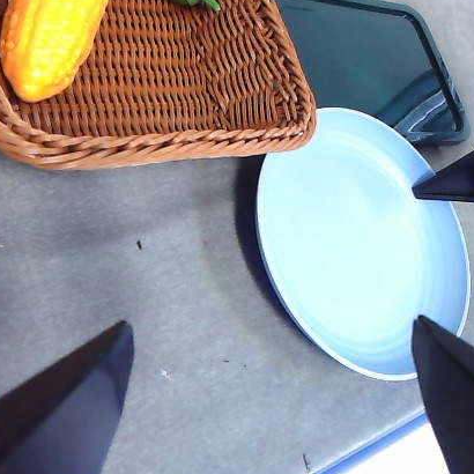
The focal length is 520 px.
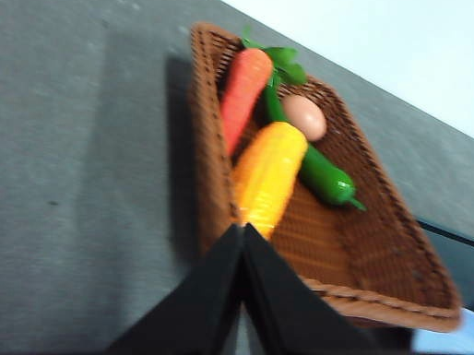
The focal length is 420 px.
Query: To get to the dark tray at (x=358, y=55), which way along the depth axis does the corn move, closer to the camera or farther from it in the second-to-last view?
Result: farther
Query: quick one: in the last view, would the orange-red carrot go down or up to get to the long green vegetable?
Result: down
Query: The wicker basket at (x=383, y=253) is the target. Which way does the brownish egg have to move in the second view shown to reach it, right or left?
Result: right
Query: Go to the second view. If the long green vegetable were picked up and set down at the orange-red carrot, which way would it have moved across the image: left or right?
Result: left
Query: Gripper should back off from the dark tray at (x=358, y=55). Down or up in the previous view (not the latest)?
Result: down
